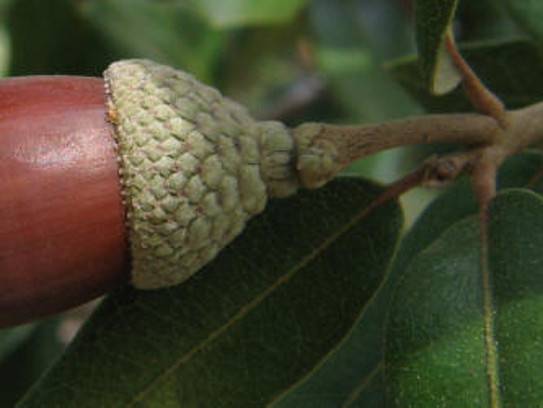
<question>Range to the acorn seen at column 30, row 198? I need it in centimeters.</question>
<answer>8.0</answer>
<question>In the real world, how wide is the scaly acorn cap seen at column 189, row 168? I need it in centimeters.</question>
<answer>1.3</answer>
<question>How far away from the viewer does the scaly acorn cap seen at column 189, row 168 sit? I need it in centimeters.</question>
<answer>8.4</answer>
